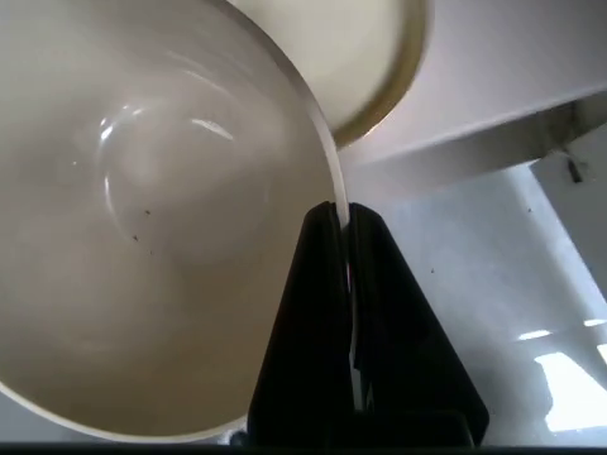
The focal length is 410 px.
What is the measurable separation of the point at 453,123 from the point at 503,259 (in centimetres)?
43.7

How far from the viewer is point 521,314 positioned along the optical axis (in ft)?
1.96

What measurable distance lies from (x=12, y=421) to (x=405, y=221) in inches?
27.12

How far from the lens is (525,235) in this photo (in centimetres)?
59.9

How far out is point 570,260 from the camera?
0.58m

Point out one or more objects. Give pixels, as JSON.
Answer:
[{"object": "plate", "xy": [380, 57]}]

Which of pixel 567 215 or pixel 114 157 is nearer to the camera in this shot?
pixel 114 157

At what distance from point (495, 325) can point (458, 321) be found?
0.05 metres

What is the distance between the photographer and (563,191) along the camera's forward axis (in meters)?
0.43

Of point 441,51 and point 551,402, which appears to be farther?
point 551,402

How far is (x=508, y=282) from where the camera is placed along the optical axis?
23.77 inches

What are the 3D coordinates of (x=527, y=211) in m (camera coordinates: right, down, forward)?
(0.330, -0.023, 0.599)

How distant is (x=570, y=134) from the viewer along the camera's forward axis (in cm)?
37.4

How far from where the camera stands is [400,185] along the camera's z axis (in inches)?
20.50

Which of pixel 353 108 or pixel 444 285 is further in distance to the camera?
pixel 444 285

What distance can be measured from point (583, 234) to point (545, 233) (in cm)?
16.8

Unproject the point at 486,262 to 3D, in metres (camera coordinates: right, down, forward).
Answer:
(0.274, 0.052, 0.613)

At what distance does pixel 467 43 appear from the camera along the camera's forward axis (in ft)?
0.78
